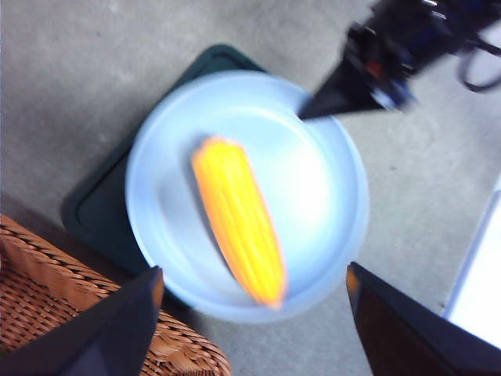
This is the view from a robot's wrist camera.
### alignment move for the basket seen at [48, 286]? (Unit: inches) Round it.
left 7 inches; down 5 inches

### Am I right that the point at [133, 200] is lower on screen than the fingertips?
no

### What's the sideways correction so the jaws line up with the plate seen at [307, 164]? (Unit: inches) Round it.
right 2 inches

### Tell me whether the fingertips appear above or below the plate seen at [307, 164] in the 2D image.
below

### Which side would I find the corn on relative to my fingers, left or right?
left

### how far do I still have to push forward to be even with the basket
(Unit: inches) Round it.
6 inches

